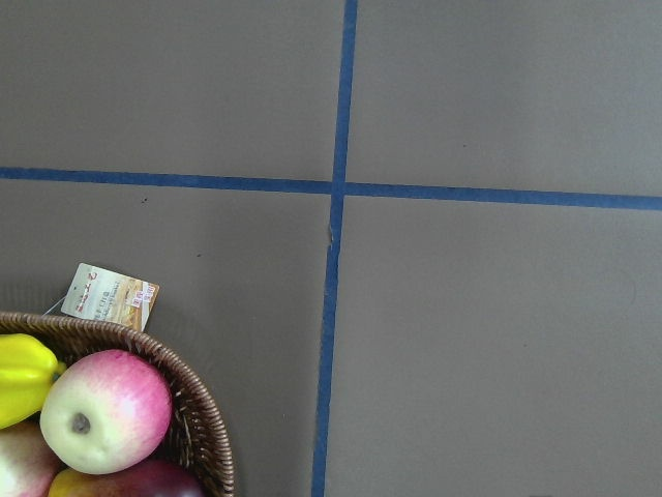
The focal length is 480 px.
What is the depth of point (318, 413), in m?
0.374
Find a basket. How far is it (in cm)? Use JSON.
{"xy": [197, 442], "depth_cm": 36.8}
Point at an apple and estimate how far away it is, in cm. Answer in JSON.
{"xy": [107, 411], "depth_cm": 30.4}
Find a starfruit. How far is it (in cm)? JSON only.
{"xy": [31, 367], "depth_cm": 33.4}
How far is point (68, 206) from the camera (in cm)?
40.0
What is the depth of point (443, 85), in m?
0.375
